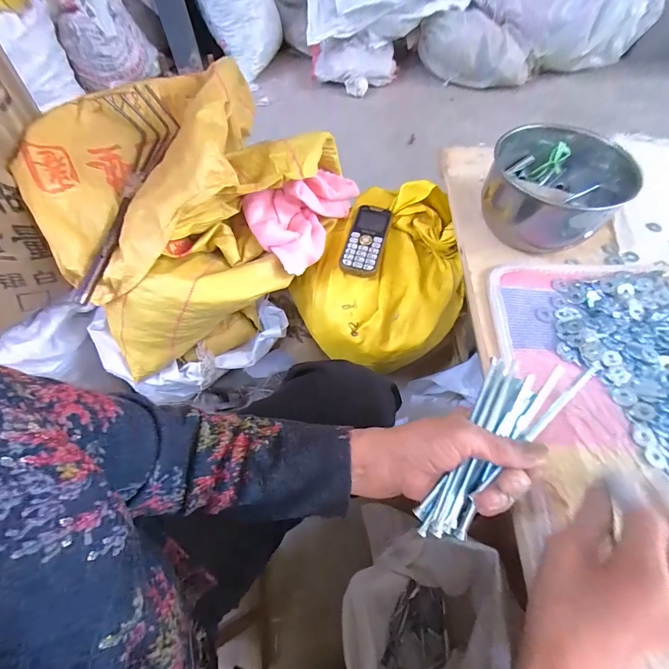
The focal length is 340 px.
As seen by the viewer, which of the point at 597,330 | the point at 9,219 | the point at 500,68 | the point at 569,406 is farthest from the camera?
the point at 500,68

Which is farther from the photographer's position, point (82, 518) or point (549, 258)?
point (549, 258)

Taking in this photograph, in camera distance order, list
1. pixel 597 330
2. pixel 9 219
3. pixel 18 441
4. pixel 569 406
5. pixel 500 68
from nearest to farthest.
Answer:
pixel 18 441 → pixel 569 406 → pixel 597 330 → pixel 9 219 → pixel 500 68

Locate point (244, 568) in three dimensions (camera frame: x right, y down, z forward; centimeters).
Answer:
(-10.9, 28.3, 40.6)

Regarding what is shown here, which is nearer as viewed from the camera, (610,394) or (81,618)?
(81,618)

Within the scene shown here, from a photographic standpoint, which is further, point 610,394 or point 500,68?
point 500,68

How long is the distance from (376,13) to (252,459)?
2219 mm

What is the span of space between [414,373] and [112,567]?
0.504 m

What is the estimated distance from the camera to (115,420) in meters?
0.248

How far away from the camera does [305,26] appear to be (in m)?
2.038

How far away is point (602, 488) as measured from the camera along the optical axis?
0.260 meters

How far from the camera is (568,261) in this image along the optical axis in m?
0.443

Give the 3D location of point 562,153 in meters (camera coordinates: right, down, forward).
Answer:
(0.313, -0.248, 0.461)

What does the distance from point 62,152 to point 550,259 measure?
2.205 feet

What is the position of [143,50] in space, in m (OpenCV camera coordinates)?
(-0.775, -1.155, 1.368)

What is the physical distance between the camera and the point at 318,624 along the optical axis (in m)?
0.648

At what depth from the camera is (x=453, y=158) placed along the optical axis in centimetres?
54.6

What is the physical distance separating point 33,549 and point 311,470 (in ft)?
0.611

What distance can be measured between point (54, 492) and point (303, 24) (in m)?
2.682

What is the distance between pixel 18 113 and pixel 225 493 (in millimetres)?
575

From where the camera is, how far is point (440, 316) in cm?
49.9

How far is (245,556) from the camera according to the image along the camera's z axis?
40.4cm

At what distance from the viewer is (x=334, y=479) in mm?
303
